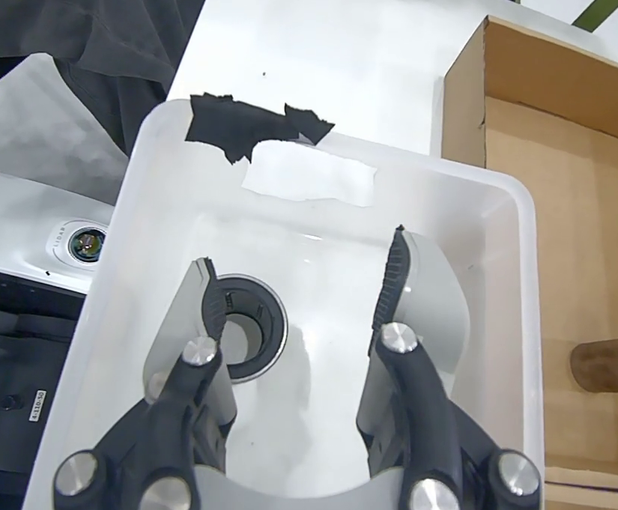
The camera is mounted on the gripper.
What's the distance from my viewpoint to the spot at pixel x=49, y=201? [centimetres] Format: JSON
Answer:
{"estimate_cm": 48}
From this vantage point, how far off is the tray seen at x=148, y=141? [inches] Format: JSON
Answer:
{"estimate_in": 6}
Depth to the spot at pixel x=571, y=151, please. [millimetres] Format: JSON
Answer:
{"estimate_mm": 334}
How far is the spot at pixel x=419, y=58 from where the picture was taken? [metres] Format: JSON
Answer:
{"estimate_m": 0.35}
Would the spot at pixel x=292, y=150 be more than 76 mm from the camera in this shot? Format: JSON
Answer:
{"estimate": true}
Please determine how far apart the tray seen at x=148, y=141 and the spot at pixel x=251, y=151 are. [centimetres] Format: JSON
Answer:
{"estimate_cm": 5}
